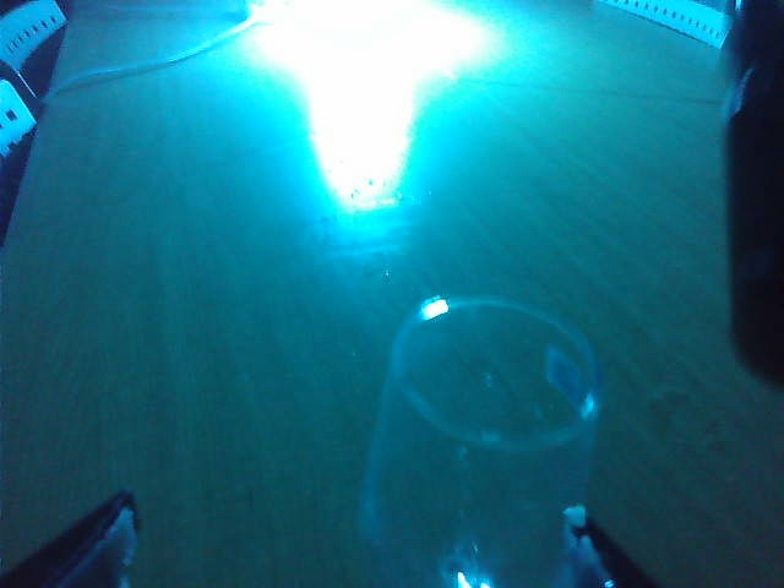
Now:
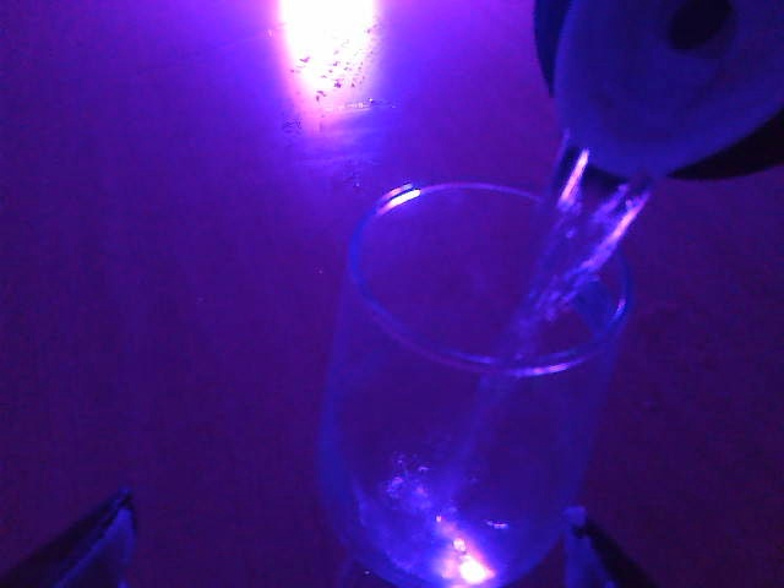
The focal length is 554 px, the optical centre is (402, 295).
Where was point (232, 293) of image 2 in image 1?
[272, 372]
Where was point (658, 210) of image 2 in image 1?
[666, 299]
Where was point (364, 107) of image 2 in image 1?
[394, 203]
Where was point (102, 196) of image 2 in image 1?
[160, 283]
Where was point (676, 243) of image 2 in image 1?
[684, 331]
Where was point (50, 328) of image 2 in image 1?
[111, 402]
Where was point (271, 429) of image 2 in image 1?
[305, 500]
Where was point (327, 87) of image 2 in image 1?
[361, 186]
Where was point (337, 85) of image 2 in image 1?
[370, 183]
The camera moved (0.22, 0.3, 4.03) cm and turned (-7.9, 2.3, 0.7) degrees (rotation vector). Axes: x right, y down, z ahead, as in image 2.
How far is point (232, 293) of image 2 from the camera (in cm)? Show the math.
Same point in image 1: (272, 372)
Lens distortion: small
With the camera's turn undone = (272, 372) rotated by (7.9, -2.3, -0.7) degrees = (250, 297)
Shift in x = 250 - 232 = 18 px
Pixels from centre = 250 - 402 = -152 px
Depth = (focal length × move right - pixels from centre × move ahead) / shift = (554 × 0.22 - (-152) × 4.03) / 18 = (121.88 - (-612.56)) / 18 = 734.44 / 18 = 40.8 cm
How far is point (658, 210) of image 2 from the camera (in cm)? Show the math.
Same point in image 1: (666, 299)
Lens distortion: small
With the camera's turn undone = (666, 299) rotated by (7.9, -2.3, -0.7) degrees = (641, 220)
Shift in x = 641 - 658 = -17 px
Pixels from centre = 641 - 402 = 239 px
Depth = (focal length × move right - pixels from centre × move ahead) / shift = (554 × 0.22 - 239 × 4.03) / (-17) = (121.88 - 963.17) / (-17) = -841.29 / (-17) = 49.5 cm
